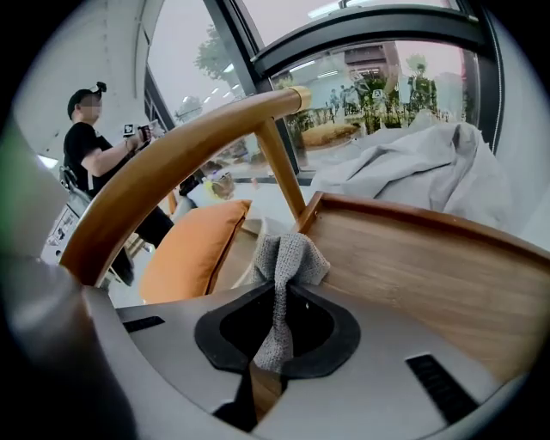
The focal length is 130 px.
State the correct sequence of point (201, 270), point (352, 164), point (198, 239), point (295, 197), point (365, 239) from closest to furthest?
point (365, 239), point (295, 197), point (201, 270), point (198, 239), point (352, 164)

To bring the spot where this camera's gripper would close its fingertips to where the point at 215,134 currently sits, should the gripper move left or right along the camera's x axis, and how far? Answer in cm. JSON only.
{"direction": "left", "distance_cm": 3.1}

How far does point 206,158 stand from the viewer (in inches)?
2.65

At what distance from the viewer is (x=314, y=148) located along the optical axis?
1.03 meters

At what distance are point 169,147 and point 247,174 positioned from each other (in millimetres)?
1139

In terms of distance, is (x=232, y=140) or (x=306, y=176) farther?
(x=306, y=176)

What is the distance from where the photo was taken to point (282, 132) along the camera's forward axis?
24.16 inches

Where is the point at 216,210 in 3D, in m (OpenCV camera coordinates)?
(-0.264, -0.036, 0.506)

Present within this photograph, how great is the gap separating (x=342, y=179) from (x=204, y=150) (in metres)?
0.54

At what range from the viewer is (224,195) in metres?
1.00

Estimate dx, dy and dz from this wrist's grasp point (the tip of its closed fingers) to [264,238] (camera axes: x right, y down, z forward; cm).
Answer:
(-0.8, -3.5, 0.8)

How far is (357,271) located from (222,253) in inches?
15.33

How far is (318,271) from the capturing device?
10.8 centimetres

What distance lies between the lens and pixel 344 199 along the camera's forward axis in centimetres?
13.9

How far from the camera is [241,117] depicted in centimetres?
7.2

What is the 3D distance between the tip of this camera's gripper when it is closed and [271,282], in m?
0.01

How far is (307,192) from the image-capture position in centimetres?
68.5

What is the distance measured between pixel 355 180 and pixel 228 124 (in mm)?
379

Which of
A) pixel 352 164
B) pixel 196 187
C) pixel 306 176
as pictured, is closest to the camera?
pixel 352 164

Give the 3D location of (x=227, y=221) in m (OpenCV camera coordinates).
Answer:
(-0.194, 0.009, 0.454)

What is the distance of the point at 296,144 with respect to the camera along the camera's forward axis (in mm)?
716

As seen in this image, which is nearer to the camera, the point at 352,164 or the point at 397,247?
the point at 397,247

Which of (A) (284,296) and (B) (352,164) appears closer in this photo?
(A) (284,296)

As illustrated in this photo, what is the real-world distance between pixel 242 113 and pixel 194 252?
41.7 centimetres

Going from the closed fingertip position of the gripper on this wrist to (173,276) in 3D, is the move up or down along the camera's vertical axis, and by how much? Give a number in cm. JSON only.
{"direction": "down", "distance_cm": 11.9}

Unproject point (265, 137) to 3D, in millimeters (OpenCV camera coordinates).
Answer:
(-13, -68, 98)

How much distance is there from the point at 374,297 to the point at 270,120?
0.538ft
